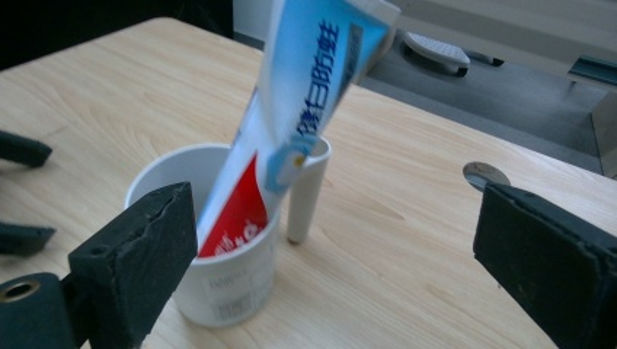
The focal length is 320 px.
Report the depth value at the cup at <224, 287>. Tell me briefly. Roughly 158 millimetres from the viewpoint.
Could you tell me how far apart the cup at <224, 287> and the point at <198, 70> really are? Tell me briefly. 348 millimetres
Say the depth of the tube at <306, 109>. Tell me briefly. Looks like 123 millimetres.
